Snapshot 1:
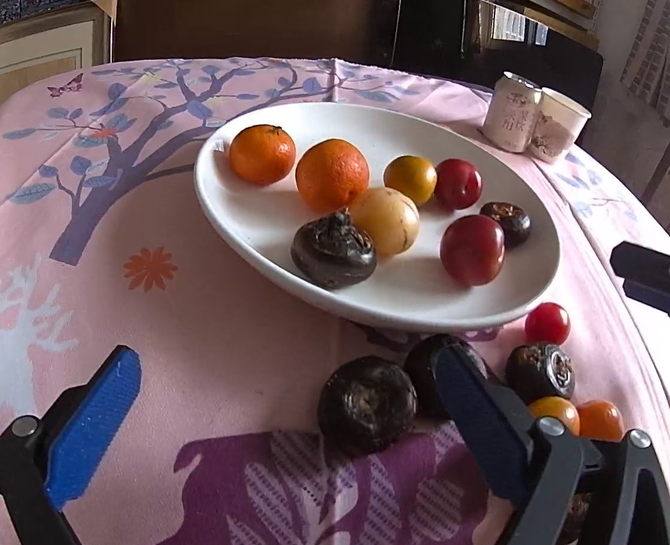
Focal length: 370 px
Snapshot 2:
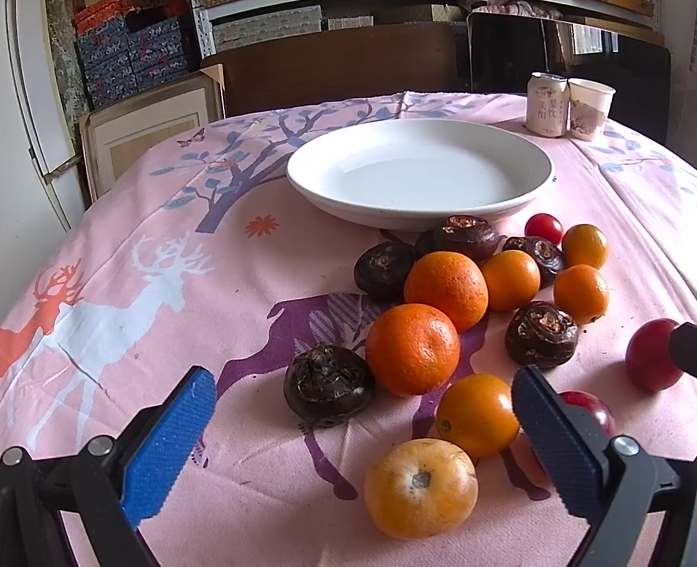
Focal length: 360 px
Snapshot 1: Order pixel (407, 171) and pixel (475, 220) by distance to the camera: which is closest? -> pixel (475, 220)
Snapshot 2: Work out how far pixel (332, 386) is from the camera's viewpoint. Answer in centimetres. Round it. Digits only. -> 16
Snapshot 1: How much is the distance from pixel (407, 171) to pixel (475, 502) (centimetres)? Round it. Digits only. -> 20
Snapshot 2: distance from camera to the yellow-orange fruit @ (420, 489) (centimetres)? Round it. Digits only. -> 11
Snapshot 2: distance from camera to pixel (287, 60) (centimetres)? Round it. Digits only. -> 107
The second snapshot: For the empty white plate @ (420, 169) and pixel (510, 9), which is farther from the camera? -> pixel (510, 9)
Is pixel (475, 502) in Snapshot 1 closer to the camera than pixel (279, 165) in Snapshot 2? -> Yes
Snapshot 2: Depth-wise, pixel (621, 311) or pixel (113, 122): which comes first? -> pixel (621, 311)
